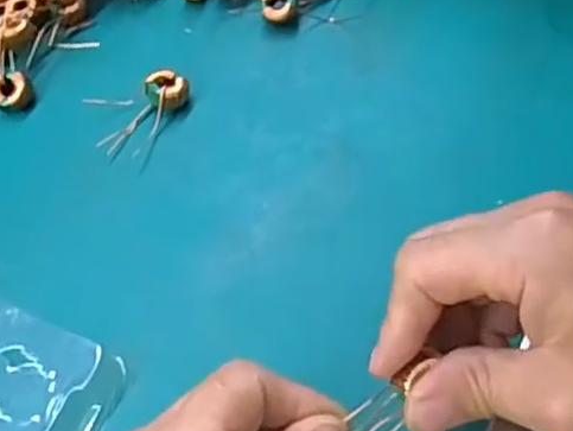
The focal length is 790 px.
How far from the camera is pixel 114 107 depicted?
0.407 metres

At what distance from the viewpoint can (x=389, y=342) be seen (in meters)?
0.271

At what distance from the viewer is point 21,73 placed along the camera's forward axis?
41.3cm

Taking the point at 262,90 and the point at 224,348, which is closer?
the point at 224,348

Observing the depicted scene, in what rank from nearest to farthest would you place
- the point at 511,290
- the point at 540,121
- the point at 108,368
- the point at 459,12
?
the point at 511,290, the point at 108,368, the point at 540,121, the point at 459,12

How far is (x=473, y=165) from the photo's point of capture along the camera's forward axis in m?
0.375

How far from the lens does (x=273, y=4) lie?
0.421 metres

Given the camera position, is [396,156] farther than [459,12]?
No

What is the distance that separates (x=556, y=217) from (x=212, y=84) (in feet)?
0.726

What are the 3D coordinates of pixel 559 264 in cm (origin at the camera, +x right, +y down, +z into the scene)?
(8.1, 1.4, 23.8)

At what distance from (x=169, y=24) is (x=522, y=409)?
0.287 metres

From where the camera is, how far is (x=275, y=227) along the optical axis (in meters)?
0.377

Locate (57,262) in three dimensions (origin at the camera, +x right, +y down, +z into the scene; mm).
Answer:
(-108, 22, 368)

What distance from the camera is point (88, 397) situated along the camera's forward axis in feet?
1.092

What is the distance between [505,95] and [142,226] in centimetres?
19.1

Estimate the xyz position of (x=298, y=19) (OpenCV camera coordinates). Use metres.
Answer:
(0.007, -0.107, 0.428)

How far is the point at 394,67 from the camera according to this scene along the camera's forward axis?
41.0 cm

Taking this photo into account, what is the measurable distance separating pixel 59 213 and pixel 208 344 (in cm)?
10.1

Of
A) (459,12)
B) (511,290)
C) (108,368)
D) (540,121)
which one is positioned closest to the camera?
(511,290)

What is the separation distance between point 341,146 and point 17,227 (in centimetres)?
16.4

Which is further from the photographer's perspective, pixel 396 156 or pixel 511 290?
pixel 396 156

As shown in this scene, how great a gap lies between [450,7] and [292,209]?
0.146 m

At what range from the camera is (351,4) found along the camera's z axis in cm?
43.2
